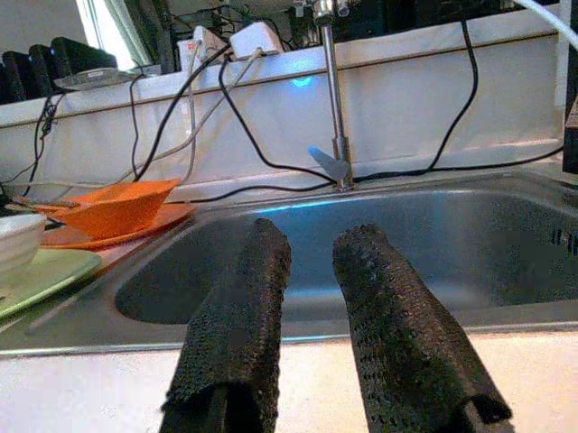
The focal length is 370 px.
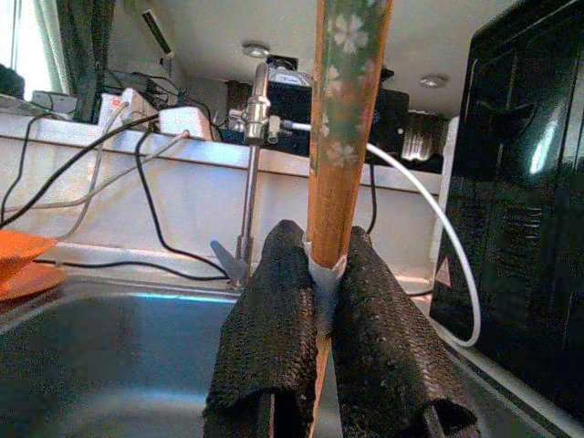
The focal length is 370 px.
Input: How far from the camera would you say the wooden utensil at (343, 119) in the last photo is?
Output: ~5.9 cm.
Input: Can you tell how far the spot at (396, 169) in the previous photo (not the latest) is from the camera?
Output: ~61.8 cm.
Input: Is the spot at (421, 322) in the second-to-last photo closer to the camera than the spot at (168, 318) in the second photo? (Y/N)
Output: Y.
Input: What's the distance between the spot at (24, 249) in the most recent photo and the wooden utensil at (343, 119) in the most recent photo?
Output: ~56.8 cm.
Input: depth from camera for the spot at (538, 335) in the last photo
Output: ~35.3 cm.
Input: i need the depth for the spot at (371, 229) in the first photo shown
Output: ~10.0 cm.
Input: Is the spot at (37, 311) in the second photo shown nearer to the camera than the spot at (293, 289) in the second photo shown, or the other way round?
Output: The spot at (293, 289) in the second photo shown.
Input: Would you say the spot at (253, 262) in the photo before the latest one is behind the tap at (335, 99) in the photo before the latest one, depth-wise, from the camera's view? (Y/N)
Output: N.
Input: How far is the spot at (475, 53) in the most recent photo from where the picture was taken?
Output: ~52.3 cm.
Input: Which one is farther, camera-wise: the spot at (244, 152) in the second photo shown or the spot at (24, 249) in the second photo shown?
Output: The spot at (244, 152) in the second photo shown.
